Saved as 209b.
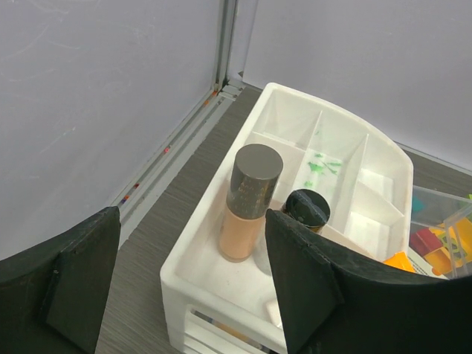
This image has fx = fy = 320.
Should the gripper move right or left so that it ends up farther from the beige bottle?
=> left
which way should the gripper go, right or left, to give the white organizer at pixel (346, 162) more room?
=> left
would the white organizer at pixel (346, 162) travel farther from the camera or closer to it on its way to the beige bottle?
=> closer
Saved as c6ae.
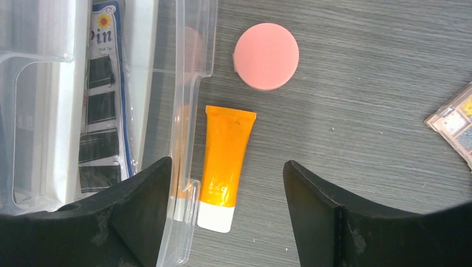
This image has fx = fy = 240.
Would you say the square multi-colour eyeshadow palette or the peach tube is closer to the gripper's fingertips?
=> the peach tube
